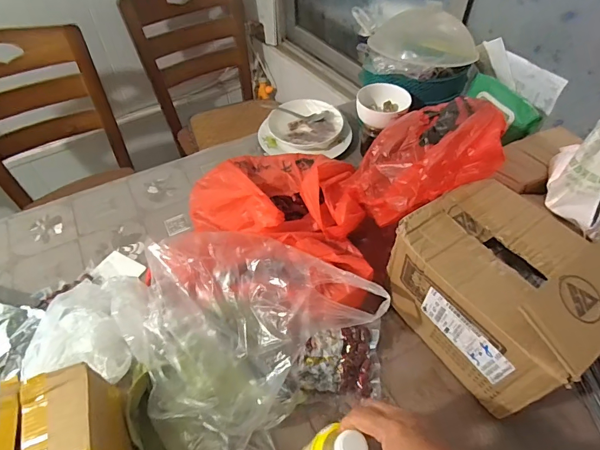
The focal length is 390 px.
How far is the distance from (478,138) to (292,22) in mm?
1193

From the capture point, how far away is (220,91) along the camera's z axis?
1.657m

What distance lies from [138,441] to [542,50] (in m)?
0.986

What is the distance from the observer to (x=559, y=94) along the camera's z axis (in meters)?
0.781

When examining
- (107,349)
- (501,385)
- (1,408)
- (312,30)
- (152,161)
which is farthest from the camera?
(152,161)

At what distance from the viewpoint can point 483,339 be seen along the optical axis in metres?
0.468

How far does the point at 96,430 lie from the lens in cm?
40.6

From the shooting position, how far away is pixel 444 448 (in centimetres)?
53.7

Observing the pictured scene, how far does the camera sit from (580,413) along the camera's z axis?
1.780ft

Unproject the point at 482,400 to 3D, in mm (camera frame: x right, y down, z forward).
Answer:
(259, 249, 547)

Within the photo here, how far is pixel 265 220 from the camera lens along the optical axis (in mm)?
601

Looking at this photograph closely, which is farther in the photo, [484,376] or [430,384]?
[430,384]

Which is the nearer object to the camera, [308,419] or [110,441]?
[110,441]

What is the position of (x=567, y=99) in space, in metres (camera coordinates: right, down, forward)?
(0.549, -0.257, 0.777)

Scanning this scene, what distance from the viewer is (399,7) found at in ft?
3.472

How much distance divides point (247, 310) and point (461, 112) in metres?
0.446

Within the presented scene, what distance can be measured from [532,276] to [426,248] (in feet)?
0.488

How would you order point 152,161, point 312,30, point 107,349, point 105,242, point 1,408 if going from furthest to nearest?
point 152,161, point 312,30, point 105,242, point 107,349, point 1,408

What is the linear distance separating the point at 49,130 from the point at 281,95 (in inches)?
33.72

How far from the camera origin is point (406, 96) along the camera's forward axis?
0.784 meters

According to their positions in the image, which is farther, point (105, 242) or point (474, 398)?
point (105, 242)

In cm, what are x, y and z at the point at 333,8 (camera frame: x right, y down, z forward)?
(11.2, -72.6, 128.1)

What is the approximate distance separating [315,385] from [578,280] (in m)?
0.360
